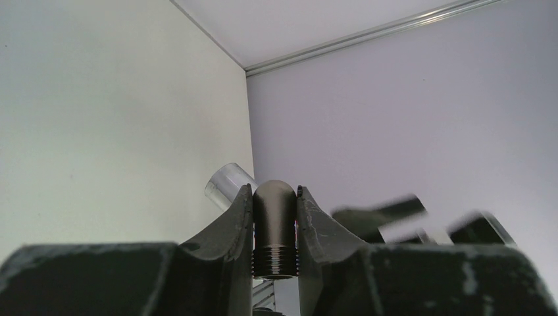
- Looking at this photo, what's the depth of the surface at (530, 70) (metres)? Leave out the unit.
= 0.762
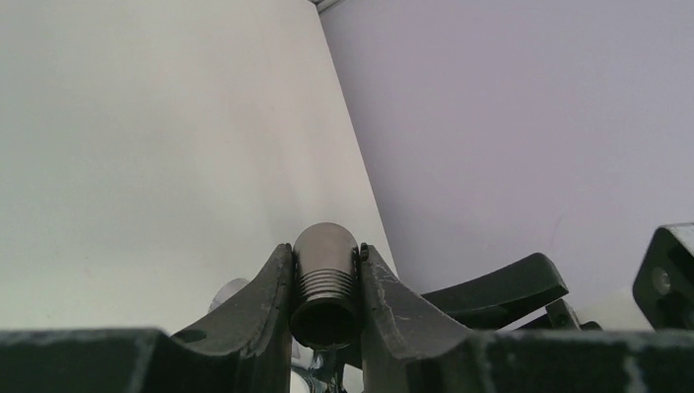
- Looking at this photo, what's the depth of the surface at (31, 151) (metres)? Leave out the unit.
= 0.335
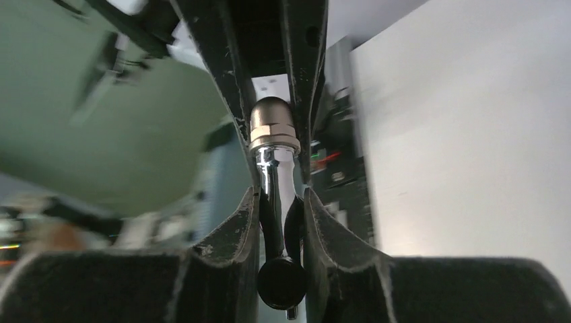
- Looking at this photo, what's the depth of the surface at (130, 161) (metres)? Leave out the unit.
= 2.005
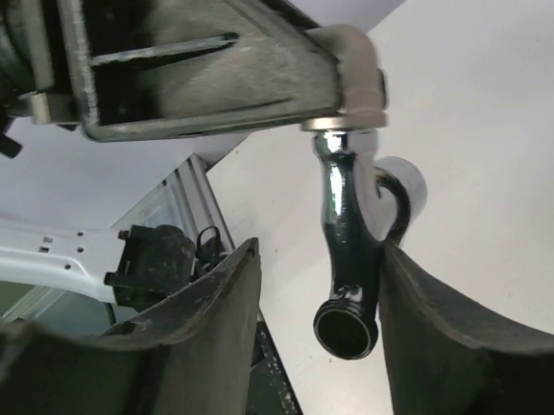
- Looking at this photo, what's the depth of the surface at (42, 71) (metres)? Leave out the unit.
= 0.142
